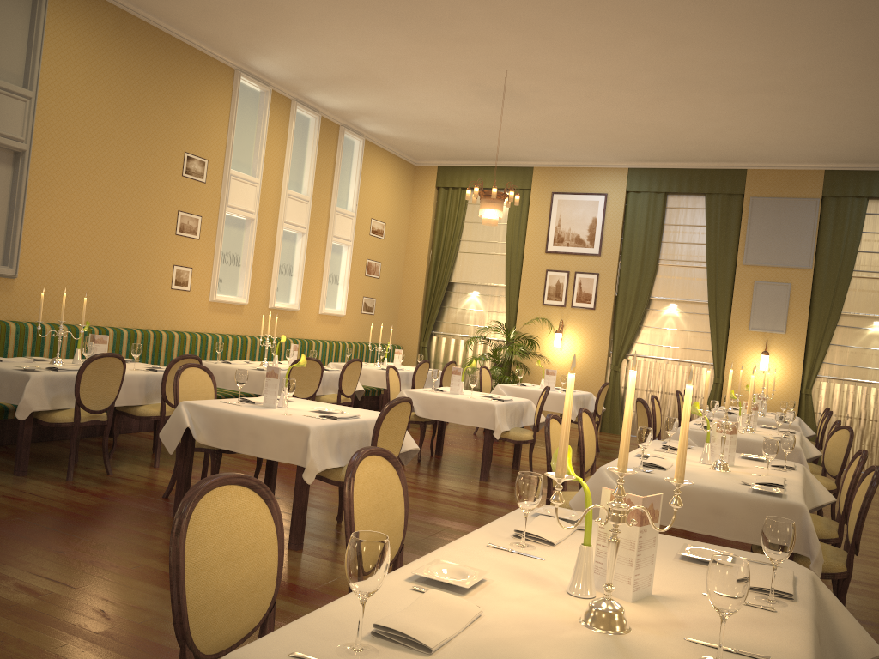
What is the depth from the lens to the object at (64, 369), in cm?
595.5
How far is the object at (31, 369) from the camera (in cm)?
566.8
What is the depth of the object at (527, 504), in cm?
237.3
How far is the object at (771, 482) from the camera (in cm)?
416.7
